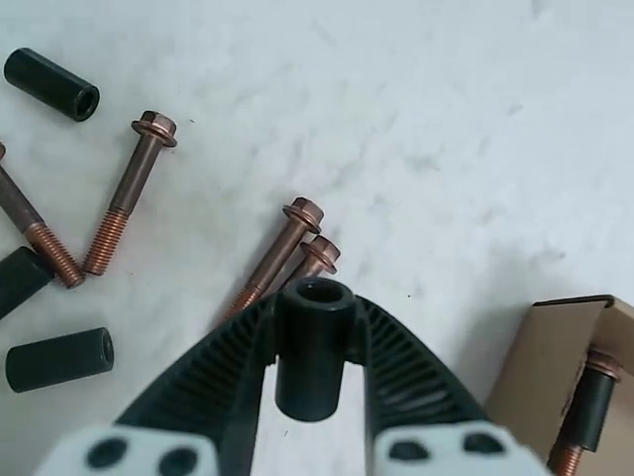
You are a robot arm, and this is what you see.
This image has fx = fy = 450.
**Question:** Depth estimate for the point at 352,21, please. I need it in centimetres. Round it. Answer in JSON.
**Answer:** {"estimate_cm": 24}

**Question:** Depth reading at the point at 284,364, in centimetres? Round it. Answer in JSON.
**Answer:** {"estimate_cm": 13}

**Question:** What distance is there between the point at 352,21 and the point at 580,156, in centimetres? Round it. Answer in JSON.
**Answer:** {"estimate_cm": 15}

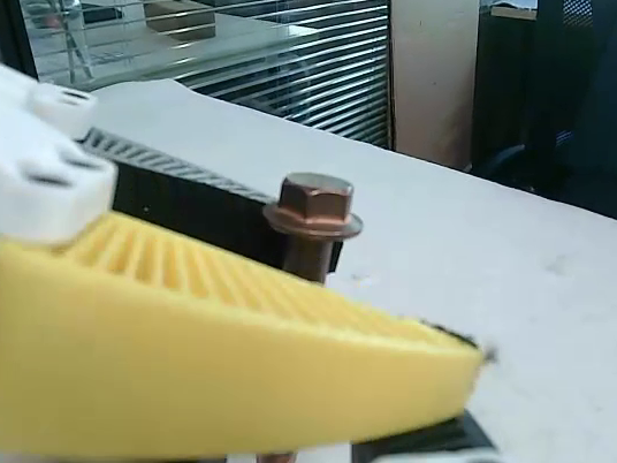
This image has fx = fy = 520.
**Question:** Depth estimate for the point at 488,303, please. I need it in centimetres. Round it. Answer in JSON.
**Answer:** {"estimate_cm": 34}

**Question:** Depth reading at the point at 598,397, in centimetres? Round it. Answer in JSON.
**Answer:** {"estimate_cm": 27}

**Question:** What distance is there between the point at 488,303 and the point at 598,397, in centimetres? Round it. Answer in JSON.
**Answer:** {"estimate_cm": 8}

